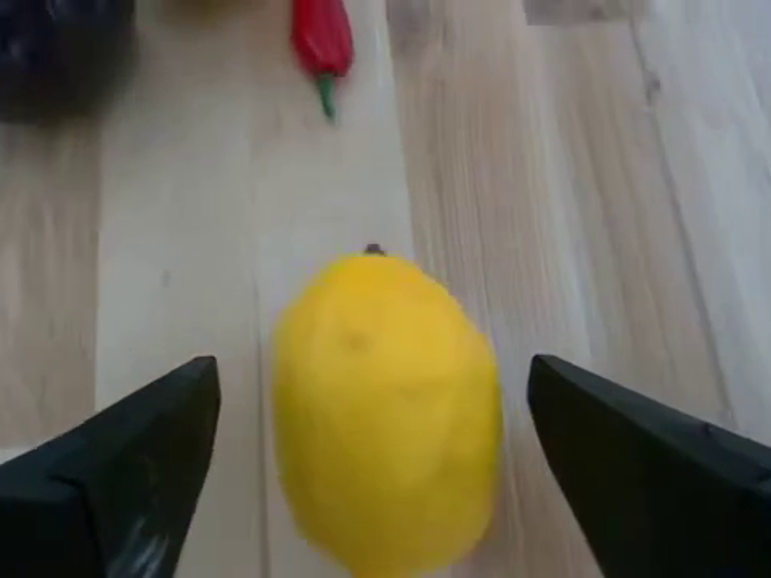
> What is the small red chili's position relative to the fingertips, in the tool frame? [cm] Use a full sentence.
My fingers reach the small red chili once I move 1 centimeter to the left, 7 centimeters up and 7 centimeters forward.
> Give me the fingertip distance to the lemon. [cm] Use a full sentence.
The gap between the jaw tips and the lemon is about 2 centimeters.
